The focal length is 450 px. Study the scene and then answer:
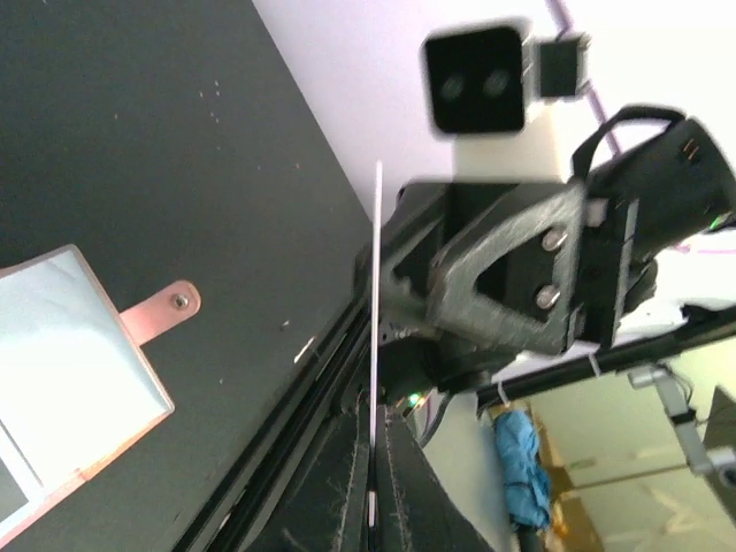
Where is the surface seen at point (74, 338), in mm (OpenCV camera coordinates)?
(-150, 30, 227)

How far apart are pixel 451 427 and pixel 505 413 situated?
23.2cm

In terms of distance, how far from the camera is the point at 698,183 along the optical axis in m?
0.207

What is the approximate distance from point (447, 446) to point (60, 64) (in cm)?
58.1

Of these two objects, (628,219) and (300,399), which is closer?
(628,219)

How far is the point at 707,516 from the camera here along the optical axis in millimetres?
3197

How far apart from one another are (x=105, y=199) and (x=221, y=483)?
0.193m

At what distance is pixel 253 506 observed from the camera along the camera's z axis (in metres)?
0.294

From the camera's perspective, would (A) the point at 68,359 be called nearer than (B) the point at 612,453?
Yes

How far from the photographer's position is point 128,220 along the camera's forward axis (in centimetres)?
29.3

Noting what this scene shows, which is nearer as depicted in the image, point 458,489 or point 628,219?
point 628,219

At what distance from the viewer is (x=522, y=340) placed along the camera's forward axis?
0.154 m

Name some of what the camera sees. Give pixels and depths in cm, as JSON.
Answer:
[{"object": "card holder", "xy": [69, 380], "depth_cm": 21.9}]

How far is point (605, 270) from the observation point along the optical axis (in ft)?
0.577

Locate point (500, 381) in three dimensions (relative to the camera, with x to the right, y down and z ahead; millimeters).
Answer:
(238, 184, 817)

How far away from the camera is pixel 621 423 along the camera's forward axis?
10.804 ft

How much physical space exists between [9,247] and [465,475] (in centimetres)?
59.1

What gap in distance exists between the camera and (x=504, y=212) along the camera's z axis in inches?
5.58
